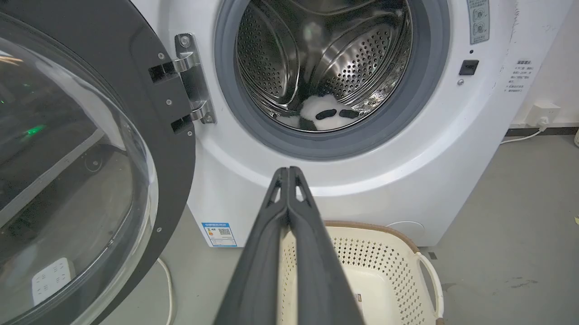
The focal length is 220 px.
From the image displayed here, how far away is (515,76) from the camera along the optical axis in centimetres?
29.7

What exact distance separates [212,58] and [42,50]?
0.187m

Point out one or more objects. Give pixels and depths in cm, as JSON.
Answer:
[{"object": "plush", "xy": [323, 113], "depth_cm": 52.7}]

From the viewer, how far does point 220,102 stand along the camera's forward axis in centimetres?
37.0

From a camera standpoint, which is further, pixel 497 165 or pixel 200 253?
pixel 497 165

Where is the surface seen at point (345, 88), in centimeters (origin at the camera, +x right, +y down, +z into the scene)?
(19.8, -22.5, 72.9)

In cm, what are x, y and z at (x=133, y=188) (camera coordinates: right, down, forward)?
(-19.8, 4.2, 28.4)

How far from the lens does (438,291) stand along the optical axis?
355 millimetres

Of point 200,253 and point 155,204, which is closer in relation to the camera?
point 155,204

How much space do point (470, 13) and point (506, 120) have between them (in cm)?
18.4

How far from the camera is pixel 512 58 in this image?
284 millimetres

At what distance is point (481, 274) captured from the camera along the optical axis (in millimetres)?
520

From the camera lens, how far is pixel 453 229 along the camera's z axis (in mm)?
622

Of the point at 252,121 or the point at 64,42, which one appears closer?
the point at 64,42

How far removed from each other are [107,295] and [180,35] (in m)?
0.326

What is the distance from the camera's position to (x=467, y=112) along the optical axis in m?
0.347

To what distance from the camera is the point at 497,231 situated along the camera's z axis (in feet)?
1.981

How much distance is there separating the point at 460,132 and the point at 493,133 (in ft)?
0.183
